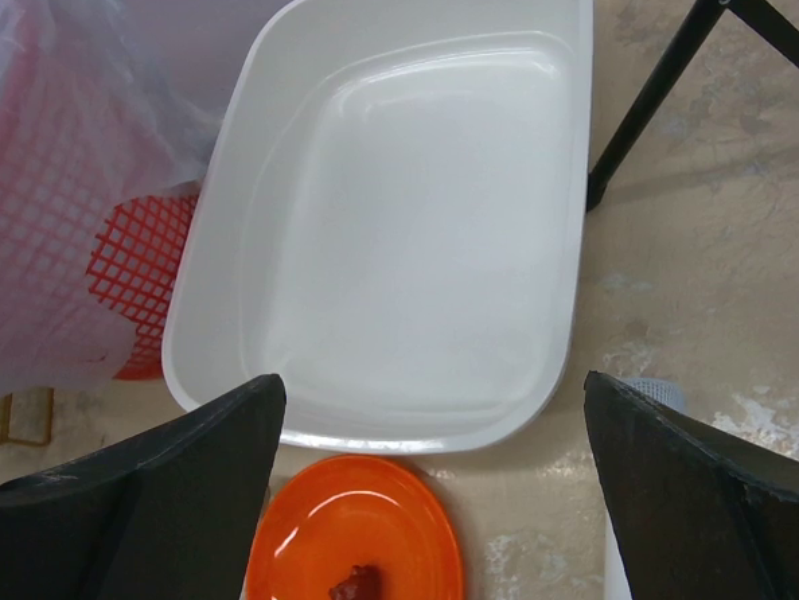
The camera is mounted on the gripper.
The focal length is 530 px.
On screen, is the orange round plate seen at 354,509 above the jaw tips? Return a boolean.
False.

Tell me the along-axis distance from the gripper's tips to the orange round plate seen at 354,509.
About 46 mm.

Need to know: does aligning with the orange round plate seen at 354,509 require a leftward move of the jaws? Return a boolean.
True

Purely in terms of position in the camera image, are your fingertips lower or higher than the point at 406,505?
Higher.

